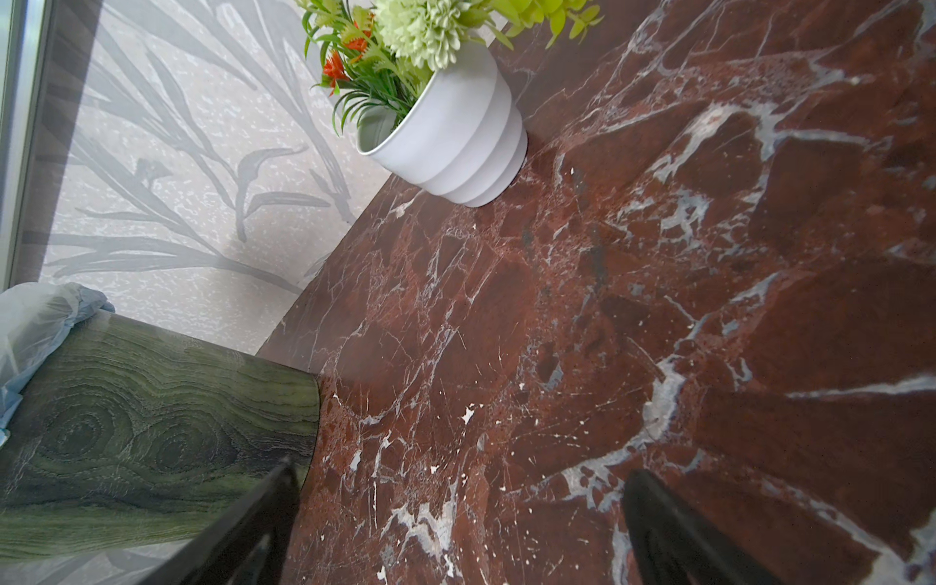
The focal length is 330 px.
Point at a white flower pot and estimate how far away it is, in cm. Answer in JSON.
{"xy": [456, 147], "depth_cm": 25.2}
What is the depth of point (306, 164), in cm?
51.5
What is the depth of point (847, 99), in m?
0.15
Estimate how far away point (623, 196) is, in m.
0.22
